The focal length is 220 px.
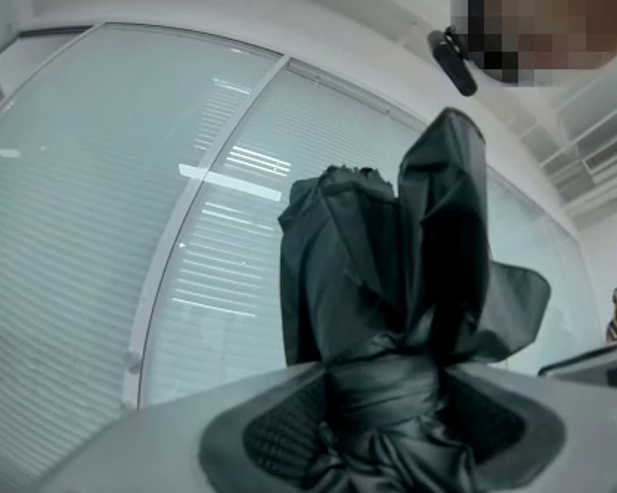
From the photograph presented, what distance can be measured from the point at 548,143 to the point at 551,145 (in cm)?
5.1

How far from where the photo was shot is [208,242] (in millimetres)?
574

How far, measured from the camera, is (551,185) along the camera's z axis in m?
1.77

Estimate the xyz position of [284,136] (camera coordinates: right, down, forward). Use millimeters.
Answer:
(-100, -393, 782)

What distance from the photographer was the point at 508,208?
1099 mm

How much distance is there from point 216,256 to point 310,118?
65.7 centimetres

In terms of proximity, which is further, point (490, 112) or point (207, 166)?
point (490, 112)

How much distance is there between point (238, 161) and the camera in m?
0.69

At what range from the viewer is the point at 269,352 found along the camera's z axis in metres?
0.51

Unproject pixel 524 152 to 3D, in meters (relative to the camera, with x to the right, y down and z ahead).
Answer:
(2.466, -1.197, 1.733)

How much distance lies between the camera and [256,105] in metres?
0.80

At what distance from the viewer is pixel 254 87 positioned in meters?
0.84

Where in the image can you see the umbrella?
(397, 321)

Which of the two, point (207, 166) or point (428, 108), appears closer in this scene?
point (207, 166)

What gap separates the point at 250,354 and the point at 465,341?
52.0 cm

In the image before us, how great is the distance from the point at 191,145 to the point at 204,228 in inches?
11.37

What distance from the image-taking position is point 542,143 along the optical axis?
1.72 metres

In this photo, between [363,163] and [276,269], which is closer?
[276,269]
